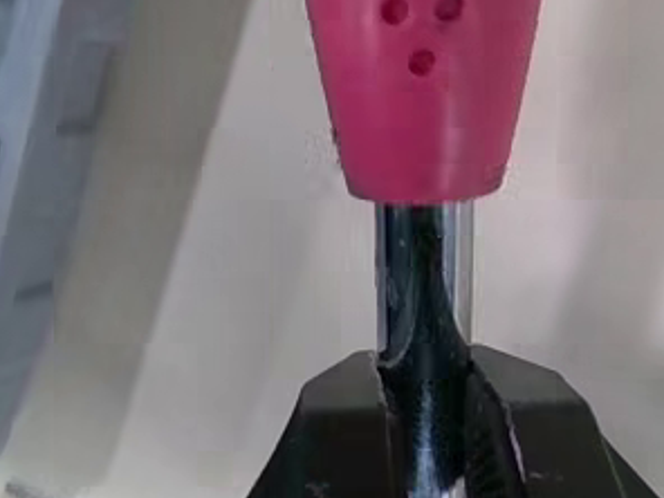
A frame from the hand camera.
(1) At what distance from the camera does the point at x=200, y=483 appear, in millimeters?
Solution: 128
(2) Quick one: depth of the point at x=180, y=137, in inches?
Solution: 4.7
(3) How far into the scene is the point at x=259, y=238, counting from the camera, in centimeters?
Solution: 11.9
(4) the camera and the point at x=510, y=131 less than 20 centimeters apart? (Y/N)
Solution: Y
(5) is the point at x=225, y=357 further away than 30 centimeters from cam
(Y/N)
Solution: N
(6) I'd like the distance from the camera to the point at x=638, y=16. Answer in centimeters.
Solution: 10.1
